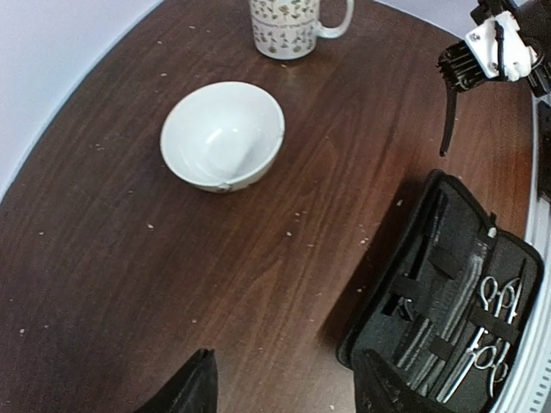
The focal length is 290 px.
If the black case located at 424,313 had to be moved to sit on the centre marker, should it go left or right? left
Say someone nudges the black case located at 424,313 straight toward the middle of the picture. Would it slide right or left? left
